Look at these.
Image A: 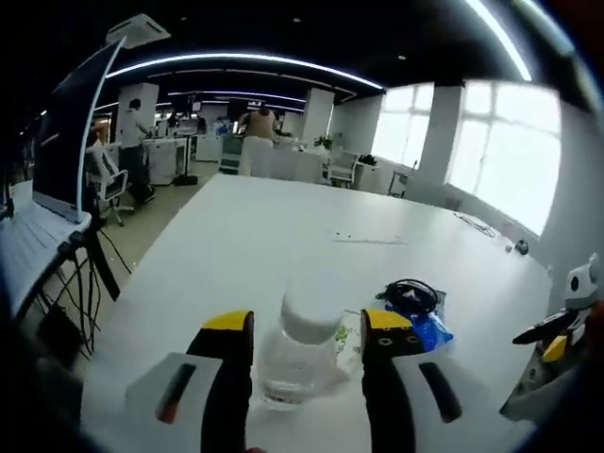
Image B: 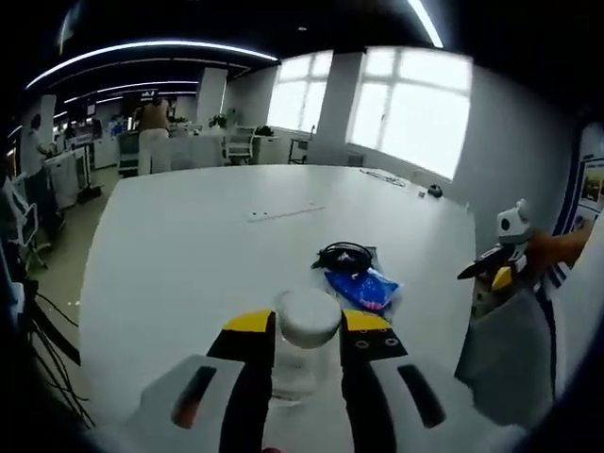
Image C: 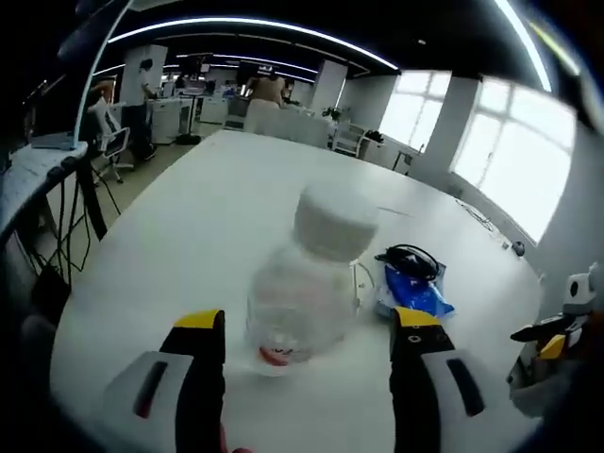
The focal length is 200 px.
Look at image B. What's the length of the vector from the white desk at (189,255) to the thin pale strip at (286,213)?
The real-world distance between the white desk at (189,255) and the thin pale strip at (286,213) is approximately 0.318 metres.
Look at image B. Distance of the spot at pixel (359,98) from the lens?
The spot at pixel (359,98) sits 2.563 metres from the camera.
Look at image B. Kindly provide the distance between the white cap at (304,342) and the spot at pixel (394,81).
The real-world distance between the white cap at (304,342) and the spot at pixel (394,81) is approximately 3.129 metres.
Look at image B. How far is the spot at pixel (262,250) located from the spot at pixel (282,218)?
The spot at pixel (282,218) lies at a distance from the spot at pixel (262,250) of about 0.166 metres.
